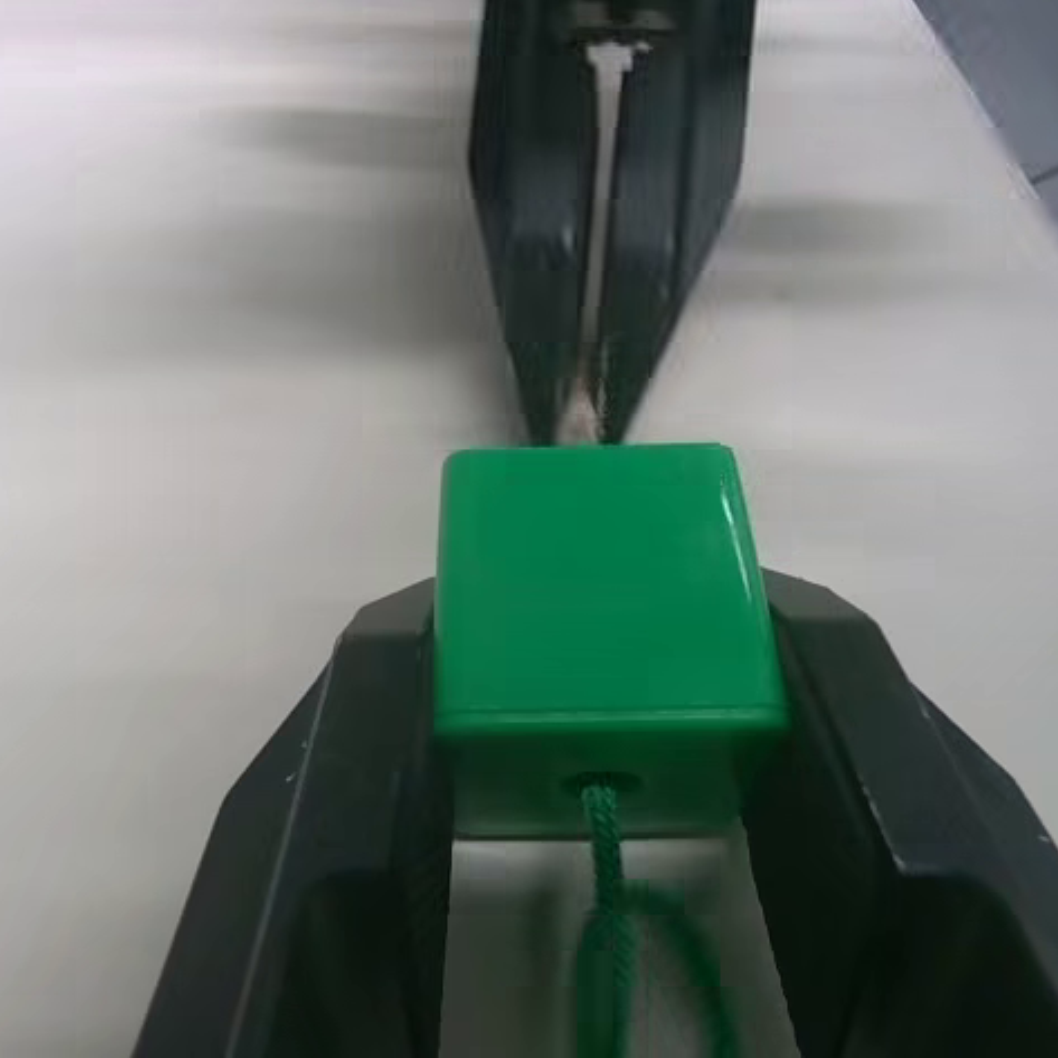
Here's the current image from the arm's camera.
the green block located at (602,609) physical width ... 3cm
